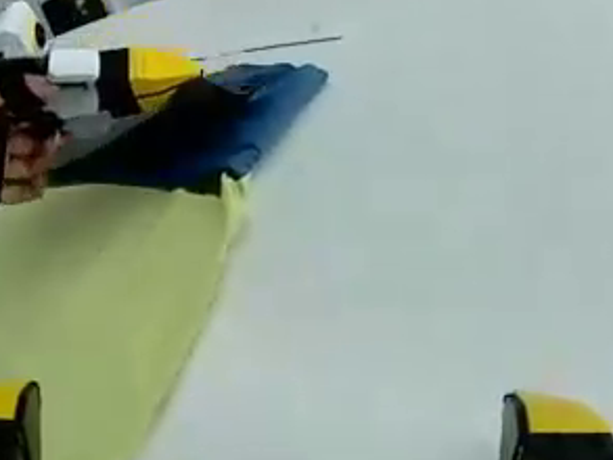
Which is the far one, point 352,116 or the yellow template at pixel 42,331? point 352,116
Which is the far one, point 490,297 or point 478,90? point 478,90
Which is the far one, point 444,435 or point 524,168? point 524,168
Point 243,385 — depth, in cm? Just the number. 16.4
distance from camera to point 325,392, in cm? Just the number. 15.5
What is the distance between the yellow template at pixel 42,331 and point 243,385, measured point to point, in cm? Just the number. 12.4
